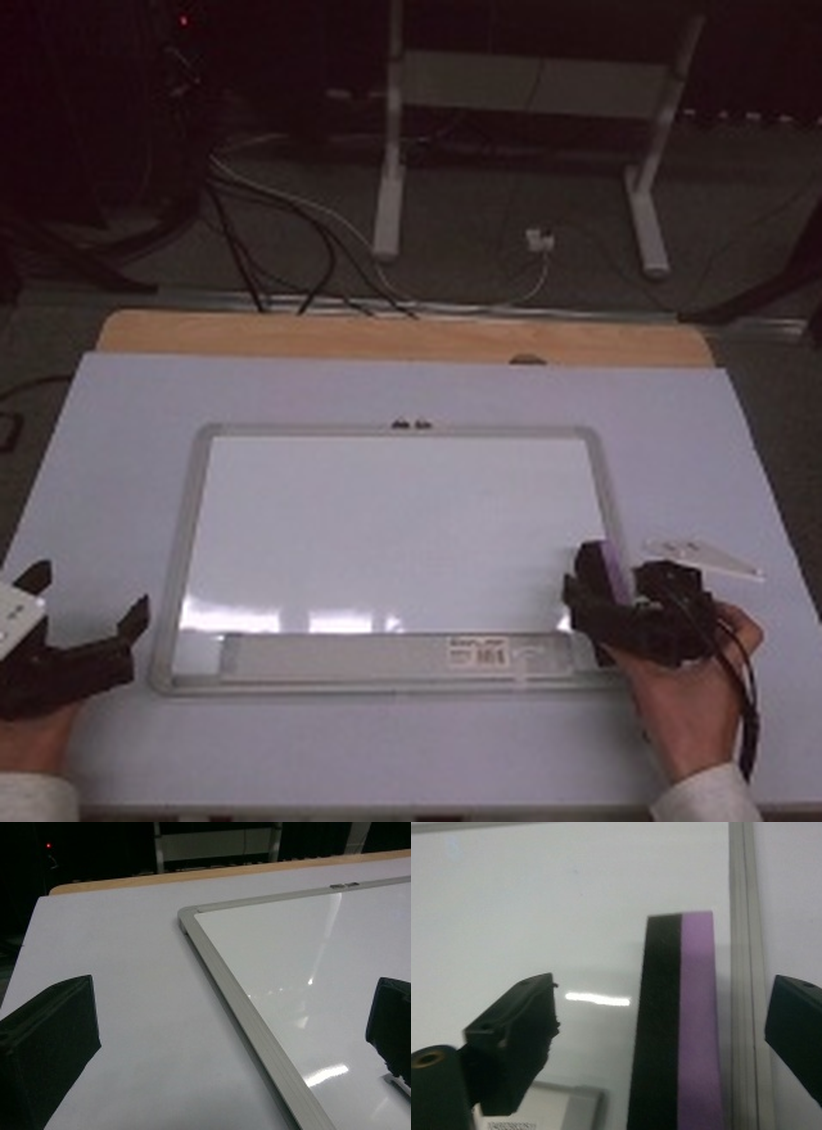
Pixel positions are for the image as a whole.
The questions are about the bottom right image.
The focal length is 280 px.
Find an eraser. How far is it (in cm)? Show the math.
Location: (680, 1020)
Opposite edges: (637, 1021), (717, 1021)
Apparent span = 717 - 637 = 80 px
Actual span: about 2.8 cm
Depth = focal length * actual span / apparent span = 280 * 2.8 / 80 = 9.8 cm
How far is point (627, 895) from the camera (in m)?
0.202
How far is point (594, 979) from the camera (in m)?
0.173
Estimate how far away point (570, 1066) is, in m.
0.149
